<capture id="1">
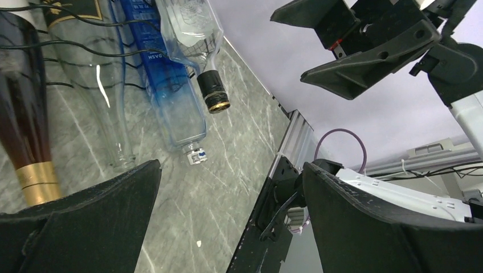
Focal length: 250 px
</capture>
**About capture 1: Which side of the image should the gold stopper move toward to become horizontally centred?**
Right

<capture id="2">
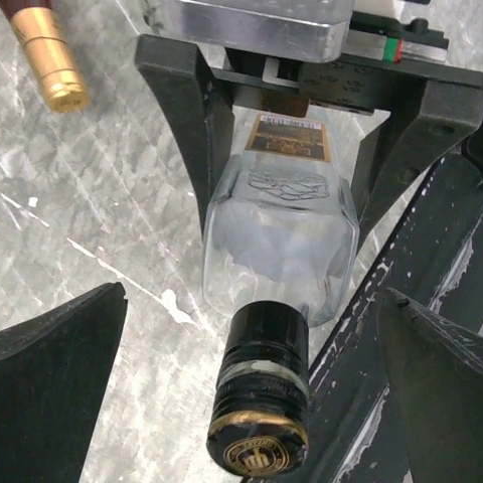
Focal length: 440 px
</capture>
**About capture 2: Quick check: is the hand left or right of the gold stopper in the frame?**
Right

